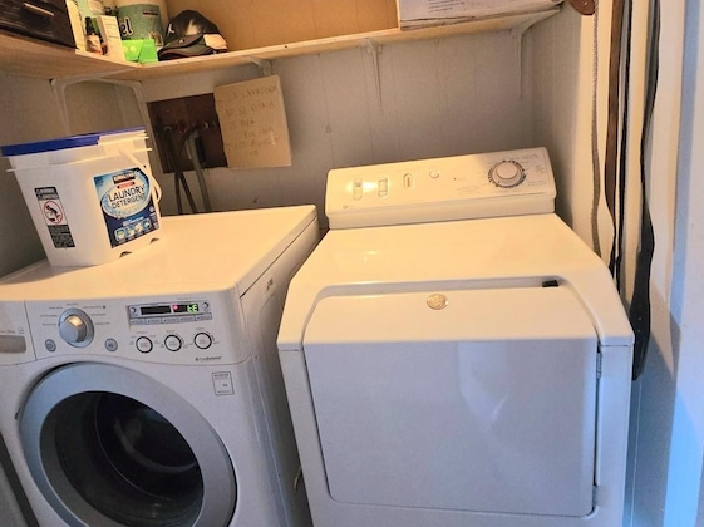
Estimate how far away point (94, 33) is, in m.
1.27
